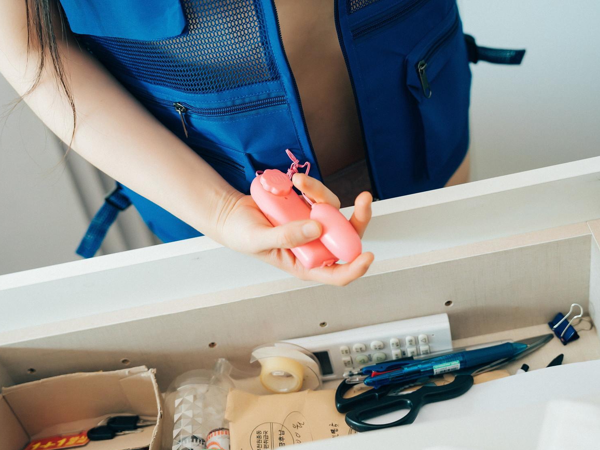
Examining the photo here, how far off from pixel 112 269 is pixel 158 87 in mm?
205

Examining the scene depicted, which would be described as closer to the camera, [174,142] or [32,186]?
[174,142]

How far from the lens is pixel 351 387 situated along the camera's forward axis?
58 centimetres

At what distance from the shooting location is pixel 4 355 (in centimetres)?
62

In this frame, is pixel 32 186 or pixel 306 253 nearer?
pixel 306 253

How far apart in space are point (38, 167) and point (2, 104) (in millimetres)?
147

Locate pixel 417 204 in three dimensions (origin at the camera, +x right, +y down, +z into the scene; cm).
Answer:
(11, -2, 57)

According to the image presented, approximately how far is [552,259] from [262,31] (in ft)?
1.19

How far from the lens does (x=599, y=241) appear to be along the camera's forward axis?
557 mm

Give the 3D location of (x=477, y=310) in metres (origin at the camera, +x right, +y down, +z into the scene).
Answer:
(0.18, 0.09, 0.61)

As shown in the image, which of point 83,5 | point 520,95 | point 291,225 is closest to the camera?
point 291,225

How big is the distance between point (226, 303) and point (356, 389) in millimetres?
155

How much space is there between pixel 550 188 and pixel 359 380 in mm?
261

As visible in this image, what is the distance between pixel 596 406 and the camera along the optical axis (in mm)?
368

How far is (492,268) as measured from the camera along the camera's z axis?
1.92 ft

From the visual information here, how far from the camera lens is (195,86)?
624 millimetres

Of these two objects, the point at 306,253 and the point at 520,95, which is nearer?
the point at 306,253

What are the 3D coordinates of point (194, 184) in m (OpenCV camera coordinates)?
(-0.11, -0.04, 0.61)

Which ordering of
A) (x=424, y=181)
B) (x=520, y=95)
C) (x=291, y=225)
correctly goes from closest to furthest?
(x=291, y=225)
(x=424, y=181)
(x=520, y=95)

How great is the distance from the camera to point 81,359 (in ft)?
2.06

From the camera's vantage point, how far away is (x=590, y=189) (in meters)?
0.56

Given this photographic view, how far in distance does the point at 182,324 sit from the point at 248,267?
0.09 metres

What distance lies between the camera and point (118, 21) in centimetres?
57
